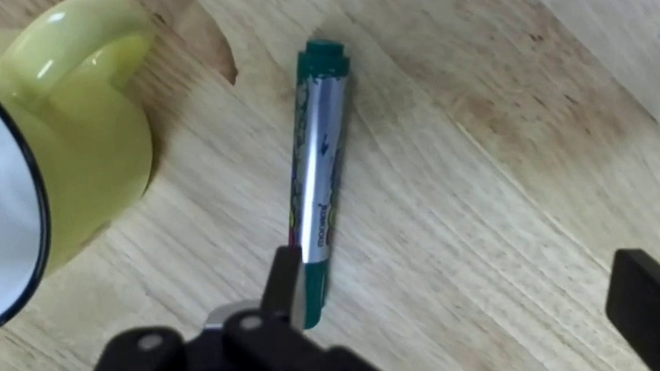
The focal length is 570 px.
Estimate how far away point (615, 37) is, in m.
0.209
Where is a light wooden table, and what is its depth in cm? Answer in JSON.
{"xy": [514, 214], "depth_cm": 23.3}
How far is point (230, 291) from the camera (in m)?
0.257
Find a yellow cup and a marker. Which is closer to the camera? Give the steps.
Yellow cup: at (94, 144), depth ≈ 18.8 cm
Marker: at (319, 167), depth ≈ 21.7 cm
Compare the depths: 18.8 < 21.7
Closer: yellow cup
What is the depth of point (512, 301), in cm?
24.5
